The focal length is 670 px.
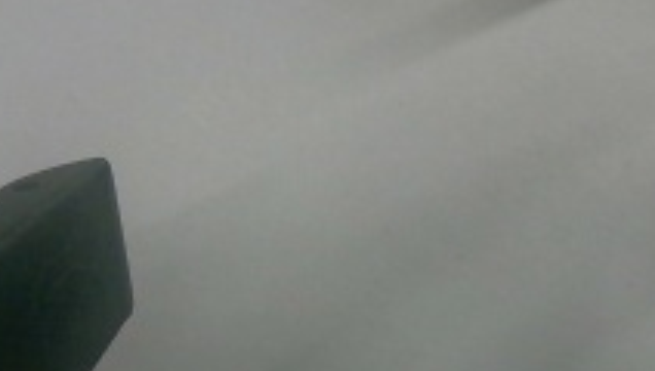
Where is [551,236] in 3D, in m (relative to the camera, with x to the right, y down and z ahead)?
(0.043, 0.010, 0.124)

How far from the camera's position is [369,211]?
12.9 cm

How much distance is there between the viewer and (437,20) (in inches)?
6.14

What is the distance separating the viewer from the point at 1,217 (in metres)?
0.07

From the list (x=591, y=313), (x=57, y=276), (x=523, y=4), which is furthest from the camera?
(x=523, y=4)

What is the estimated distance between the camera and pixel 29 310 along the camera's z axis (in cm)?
6.8

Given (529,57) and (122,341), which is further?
(529,57)

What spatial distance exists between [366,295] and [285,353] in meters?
0.02

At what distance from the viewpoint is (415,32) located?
154 millimetres

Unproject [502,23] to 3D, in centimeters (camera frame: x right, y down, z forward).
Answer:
(4.1, -3.8, 15.4)

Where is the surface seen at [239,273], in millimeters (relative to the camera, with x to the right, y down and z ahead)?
(-15, 16, 124)

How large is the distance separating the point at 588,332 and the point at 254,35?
0.314 ft

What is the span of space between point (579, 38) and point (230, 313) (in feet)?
0.33

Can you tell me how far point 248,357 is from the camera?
0.12 metres

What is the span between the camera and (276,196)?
0.13 metres

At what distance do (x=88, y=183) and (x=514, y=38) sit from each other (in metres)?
0.11

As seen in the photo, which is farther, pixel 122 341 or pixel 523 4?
pixel 523 4

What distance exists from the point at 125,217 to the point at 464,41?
0.08 metres

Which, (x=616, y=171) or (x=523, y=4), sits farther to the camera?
(x=523, y=4)

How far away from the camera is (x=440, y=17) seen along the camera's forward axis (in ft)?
0.51

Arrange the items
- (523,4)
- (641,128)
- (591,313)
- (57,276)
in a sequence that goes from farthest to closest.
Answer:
(523,4), (641,128), (591,313), (57,276)

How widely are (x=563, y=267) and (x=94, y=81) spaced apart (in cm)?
10.4

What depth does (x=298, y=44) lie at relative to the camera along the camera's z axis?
0.15m
